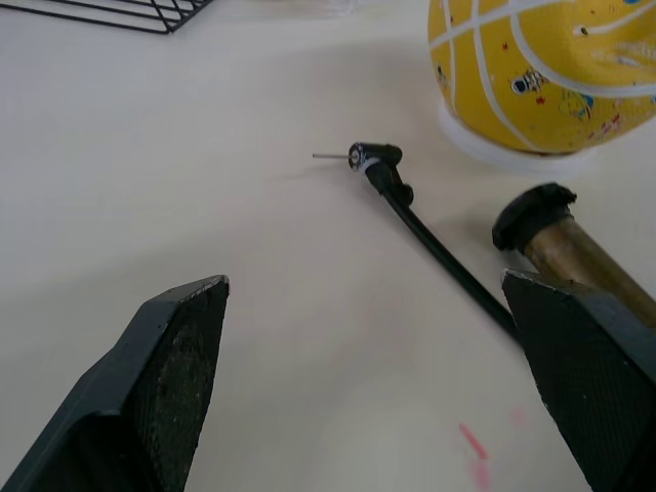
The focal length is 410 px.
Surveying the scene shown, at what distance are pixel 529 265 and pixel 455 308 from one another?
0.057 meters

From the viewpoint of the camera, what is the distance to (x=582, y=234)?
0.628 ft

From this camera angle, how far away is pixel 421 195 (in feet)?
0.794

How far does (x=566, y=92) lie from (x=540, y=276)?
0.505 ft

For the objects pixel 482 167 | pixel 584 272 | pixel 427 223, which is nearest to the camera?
pixel 584 272

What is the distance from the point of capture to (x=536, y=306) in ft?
0.288

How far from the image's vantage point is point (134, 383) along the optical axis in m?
0.057

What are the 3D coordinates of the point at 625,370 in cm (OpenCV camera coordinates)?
(4.5, 1.9, 6.1)

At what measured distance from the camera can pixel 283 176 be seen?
0.233 metres

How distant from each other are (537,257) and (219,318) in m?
0.161

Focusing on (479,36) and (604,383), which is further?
(479,36)

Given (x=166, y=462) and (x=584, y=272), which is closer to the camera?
(x=166, y=462)

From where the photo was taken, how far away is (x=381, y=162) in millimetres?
229

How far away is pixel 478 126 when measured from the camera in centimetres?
25.7

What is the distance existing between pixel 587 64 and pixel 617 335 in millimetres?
179

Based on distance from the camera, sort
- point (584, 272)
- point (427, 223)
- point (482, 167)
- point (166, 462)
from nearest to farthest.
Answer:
point (166, 462), point (584, 272), point (427, 223), point (482, 167)

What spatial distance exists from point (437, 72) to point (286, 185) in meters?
0.128

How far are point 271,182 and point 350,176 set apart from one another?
4.7 cm

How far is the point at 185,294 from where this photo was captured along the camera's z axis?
80 millimetres

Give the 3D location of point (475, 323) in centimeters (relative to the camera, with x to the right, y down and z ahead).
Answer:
(6.7, 3.6, 18.7)

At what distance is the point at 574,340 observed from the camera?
2.88 inches

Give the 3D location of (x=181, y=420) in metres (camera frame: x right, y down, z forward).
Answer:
(-0.025, 0.030, 0.069)

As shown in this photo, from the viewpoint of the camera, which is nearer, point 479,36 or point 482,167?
point 479,36
